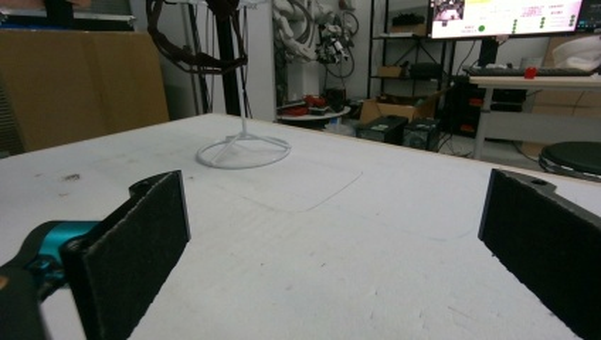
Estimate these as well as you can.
Input: From the camera, how far is pixel [505, 131]? Roughly is fine.
Output: 1.6 metres
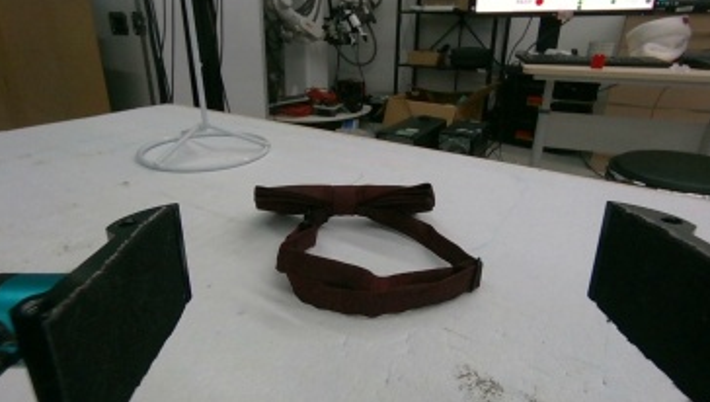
Input: From the camera, how far is pixel [18, 16]? Roughly is fine.
Output: 1.5 metres
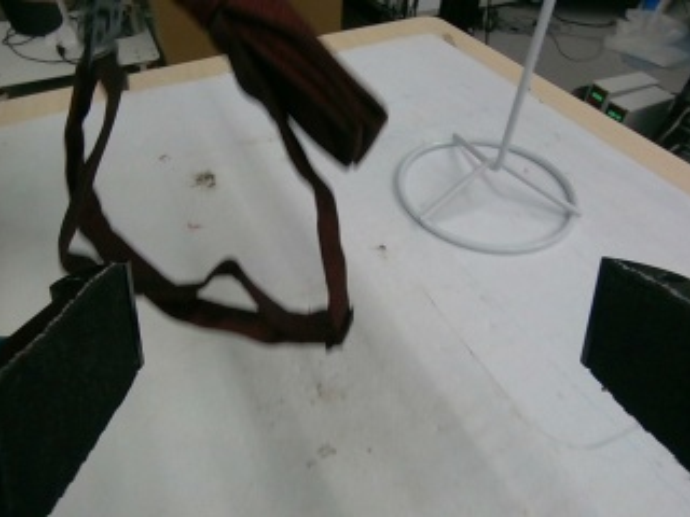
Input: From the camera, how far is pixel [525, 365]? Roughly is fine.
Output: 0.3 metres
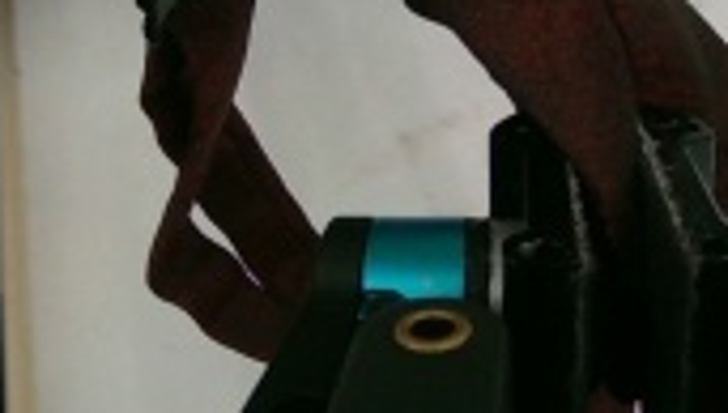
Input: From the camera, how far is pixel [155, 180]? Roughly is fine.
Output: 0.4 metres
